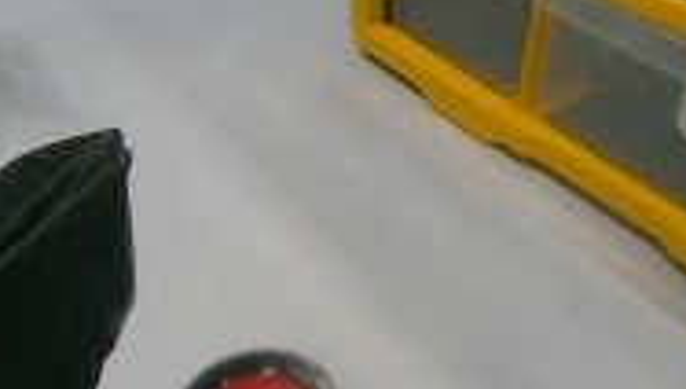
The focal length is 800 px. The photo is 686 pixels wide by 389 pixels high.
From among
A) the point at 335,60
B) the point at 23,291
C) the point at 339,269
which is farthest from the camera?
the point at 335,60

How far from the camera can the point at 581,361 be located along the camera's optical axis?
323 mm

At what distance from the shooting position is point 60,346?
0.08 m

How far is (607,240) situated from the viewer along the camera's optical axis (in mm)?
378

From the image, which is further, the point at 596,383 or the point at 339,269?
the point at 339,269

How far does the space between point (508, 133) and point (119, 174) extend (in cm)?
34.8

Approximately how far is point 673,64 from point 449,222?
127mm

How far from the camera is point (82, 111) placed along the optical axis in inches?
17.74

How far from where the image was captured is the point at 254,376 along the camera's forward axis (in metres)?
0.31

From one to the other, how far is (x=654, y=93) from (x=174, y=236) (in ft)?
0.74

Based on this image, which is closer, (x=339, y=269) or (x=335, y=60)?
(x=339, y=269)

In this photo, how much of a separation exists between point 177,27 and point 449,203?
239mm

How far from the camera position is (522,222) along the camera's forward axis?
388 mm

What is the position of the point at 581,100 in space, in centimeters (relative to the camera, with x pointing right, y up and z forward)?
(11.7, 4.6, 38.4)

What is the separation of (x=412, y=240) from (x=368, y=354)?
70 millimetres

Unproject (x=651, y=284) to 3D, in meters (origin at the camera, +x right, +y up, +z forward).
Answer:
(0.139, -0.040, 0.356)

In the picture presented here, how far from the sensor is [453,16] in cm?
43.8

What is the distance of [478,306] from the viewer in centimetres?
34.4

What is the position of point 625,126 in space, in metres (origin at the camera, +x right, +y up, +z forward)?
(0.133, 0.032, 0.367)

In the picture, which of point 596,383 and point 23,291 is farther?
point 596,383

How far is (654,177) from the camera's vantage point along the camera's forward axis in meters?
0.36

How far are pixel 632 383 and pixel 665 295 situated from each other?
0.06 meters

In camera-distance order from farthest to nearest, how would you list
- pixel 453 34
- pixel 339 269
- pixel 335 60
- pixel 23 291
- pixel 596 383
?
pixel 335 60 > pixel 453 34 > pixel 339 269 > pixel 596 383 > pixel 23 291
